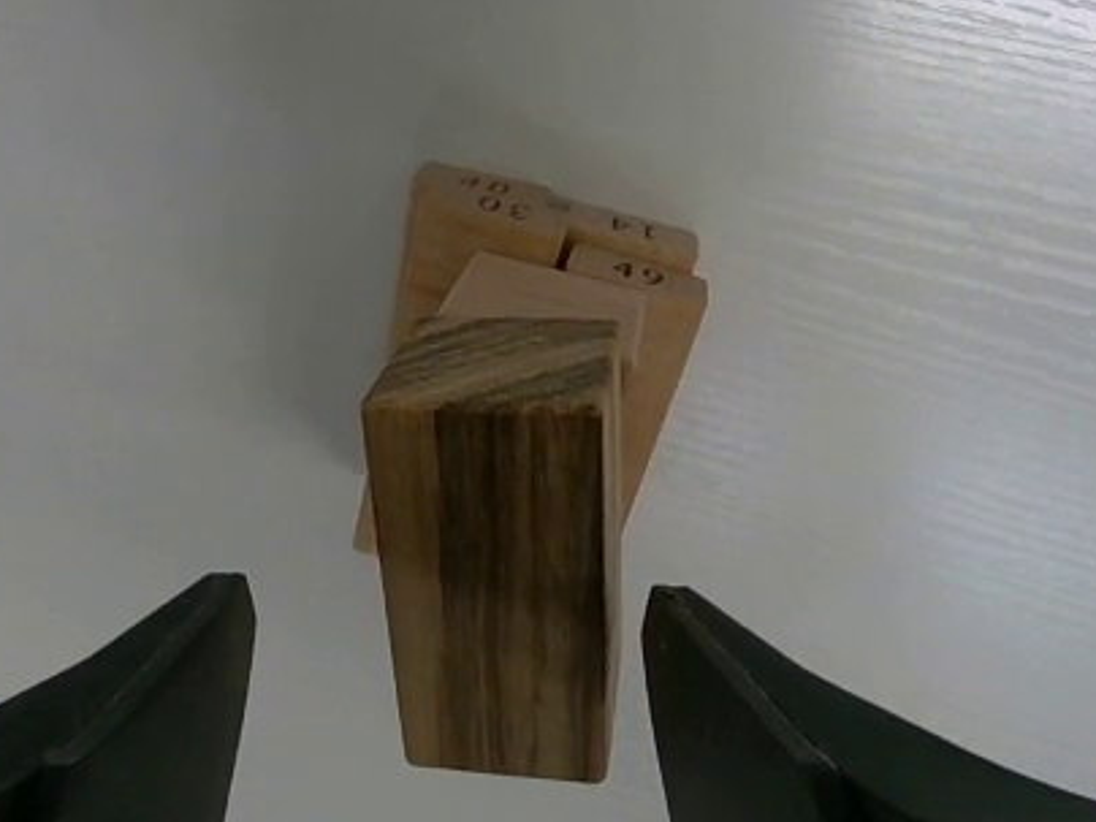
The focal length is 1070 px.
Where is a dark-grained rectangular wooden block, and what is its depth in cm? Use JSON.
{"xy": [489, 419], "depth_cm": 12.9}
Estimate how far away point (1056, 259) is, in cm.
18.8
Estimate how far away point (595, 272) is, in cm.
18.0
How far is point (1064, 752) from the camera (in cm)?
23.8
